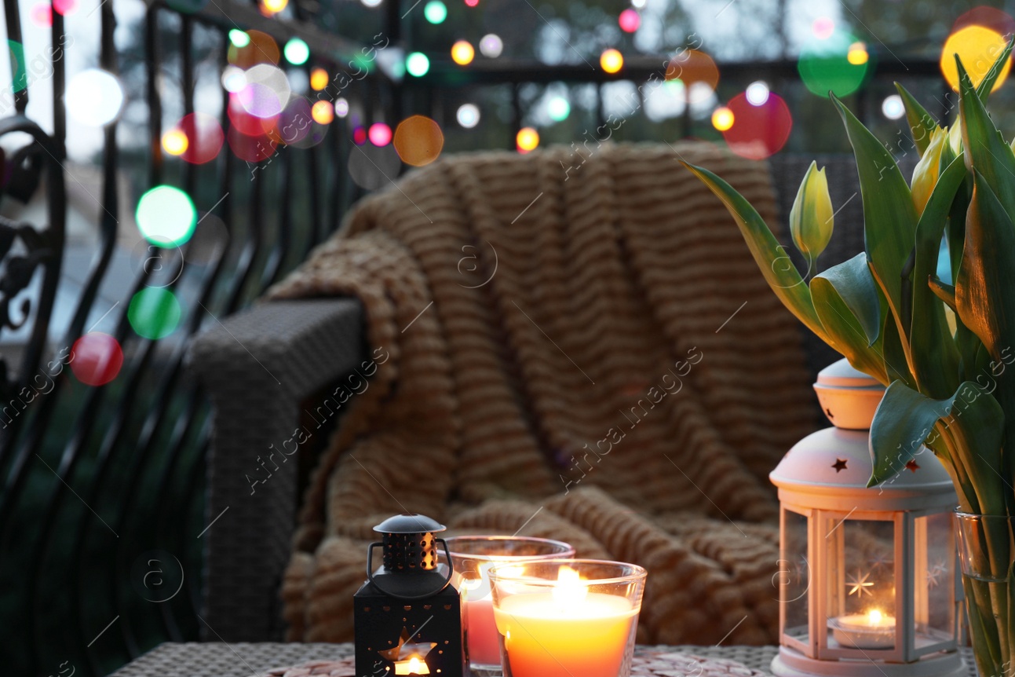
The straight-line distance between the white decorative lantern at (x=864, y=559) and the black metal lantern at (x=411, y=631) is 0.309 meters.
The depth at the white decorative lantern at (x=864, y=559) is 1.141 meters.
From the camera's viewpoint, the closer of the black metal lantern at (x=411, y=631) and the knitted beige blanket is the black metal lantern.
The glass candle holder at (x=567, y=636) lies at roughly 1.012 meters from the camera.
